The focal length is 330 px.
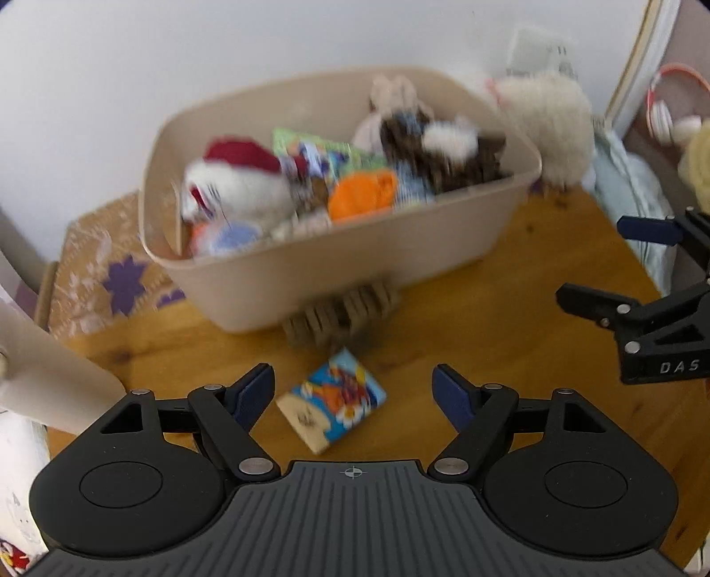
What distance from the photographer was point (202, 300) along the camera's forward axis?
0.665 feet

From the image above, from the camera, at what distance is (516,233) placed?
0.326 meters

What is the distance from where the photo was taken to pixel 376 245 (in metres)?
0.207

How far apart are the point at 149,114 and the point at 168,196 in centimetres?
15.5

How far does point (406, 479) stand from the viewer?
2.31 inches

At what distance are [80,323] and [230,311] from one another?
207 mm

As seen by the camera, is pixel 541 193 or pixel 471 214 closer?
pixel 471 214

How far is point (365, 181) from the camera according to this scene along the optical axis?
234 mm

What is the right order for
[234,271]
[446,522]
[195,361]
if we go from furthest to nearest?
1. [195,361]
2. [234,271]
3. [446,522]

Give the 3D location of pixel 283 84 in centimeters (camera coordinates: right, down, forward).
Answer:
(-6.8, -20.3, 26.5)

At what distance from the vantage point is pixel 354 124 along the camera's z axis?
12.62 inches

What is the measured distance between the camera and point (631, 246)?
33.3cm

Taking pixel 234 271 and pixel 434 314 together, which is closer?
pixel 234 271

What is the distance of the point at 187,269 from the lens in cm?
16.6

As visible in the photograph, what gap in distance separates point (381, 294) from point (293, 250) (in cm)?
8.6

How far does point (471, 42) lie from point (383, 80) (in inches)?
6.86

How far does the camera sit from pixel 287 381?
0.812ft

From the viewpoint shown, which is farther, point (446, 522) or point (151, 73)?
point (151, 73)

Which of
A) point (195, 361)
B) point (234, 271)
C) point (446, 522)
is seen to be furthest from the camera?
point (195, 361)

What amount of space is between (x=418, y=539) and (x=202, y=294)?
0.189 meters

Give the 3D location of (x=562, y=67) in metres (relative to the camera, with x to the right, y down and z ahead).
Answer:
(0.348, -0.384, 0.369)

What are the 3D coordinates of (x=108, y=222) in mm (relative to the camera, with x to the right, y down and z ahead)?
(-310, -93, 324)

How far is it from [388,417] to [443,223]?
146mm
